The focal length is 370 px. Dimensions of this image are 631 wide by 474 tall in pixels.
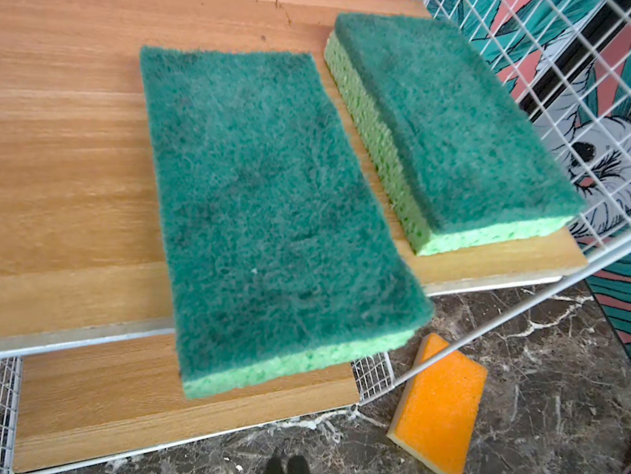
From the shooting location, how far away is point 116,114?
14.3cm

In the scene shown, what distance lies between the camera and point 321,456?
0.33m

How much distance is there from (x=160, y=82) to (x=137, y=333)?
0.08 metres

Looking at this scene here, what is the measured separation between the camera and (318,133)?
0.448ft

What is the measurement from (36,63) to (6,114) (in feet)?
0.10

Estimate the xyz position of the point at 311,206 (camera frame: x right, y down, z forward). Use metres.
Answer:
(-0.002, -0.009, 0.117)

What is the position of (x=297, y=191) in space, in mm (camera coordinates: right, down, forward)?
(-6, -13, 119)

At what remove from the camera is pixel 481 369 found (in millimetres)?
412

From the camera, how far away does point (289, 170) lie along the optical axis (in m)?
0.12

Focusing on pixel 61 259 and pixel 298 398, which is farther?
pixel 298 398

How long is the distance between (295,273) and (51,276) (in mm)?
73

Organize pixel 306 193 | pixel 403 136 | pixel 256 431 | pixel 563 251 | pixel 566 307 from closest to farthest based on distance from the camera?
pixel 306 193
pixel 403 136
pixel 563 251
pixel 256 431
pixel 566 307

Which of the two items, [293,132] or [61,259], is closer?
[61,259]

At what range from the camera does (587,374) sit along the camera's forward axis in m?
0.48

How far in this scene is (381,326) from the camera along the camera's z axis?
9.9 cm

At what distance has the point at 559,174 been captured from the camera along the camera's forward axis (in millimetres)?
160

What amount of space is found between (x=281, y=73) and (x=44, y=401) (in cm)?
30.3

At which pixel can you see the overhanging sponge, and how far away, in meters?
(276,212), 0.112 meters
